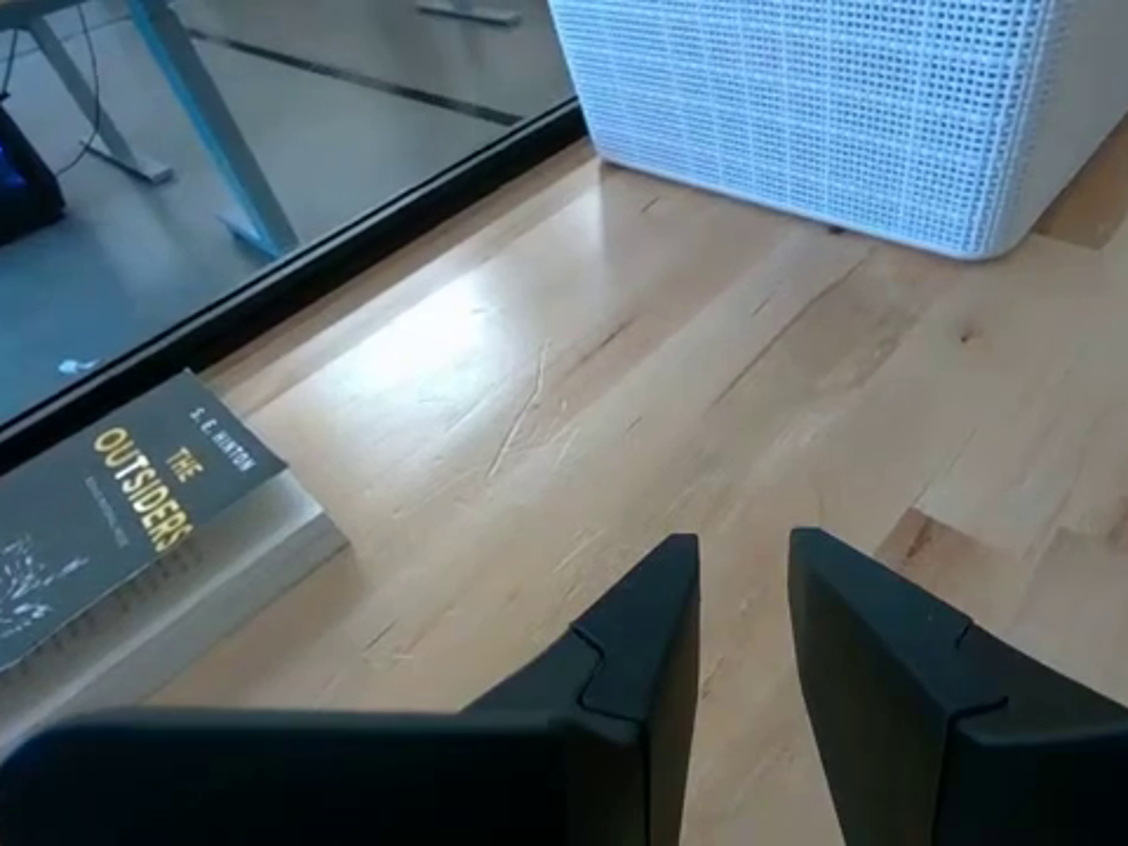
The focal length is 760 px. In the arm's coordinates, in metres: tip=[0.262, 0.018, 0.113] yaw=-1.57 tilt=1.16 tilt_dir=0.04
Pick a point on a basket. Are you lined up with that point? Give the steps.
Basket: at (898, 118)
Going straight down, the gripper lands: below the image
Error right in the image ≈ 0.086 m
Error up in the image ≈ 0.265 m
Image right, in the arm's axes = (cos(yaw), sin(yaw)) = (cos(-1.57), sin(-1.57)) = (0.001, -1.000)
Image up, in the arm's axes = (-sin(yaw), cos(yaw)) = (1.000, 0.001)
Move = error right * image right + error up * image up = 0.086 * (0.001, -1.000) + 0.265 * (1.000, 0.001) = (0.265, -0.086) m
Target = tip + move = (0.262, 0.018) + (0.265, -0.086) = (0.527, -0.068) m
Distance to move = sqrt(0.265^2 + (-0.086)^2) = 0.279 m
Lined up (within 0.02 m)? 0.279 >= 0.02, so no
